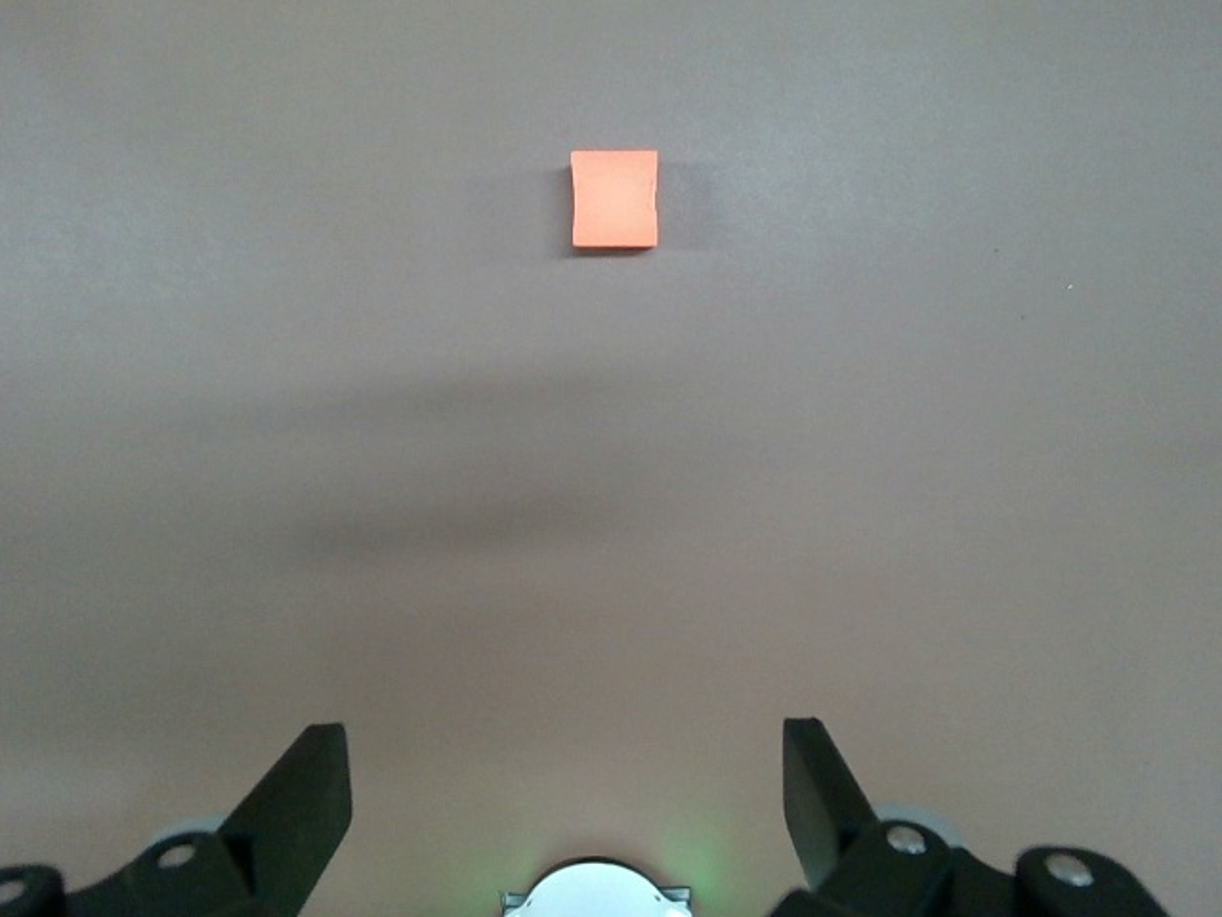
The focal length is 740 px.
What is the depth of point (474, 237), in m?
0.57
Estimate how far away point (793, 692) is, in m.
0.66
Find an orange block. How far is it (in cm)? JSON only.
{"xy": [613, 180], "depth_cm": 52.8}
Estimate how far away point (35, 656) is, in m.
0.67
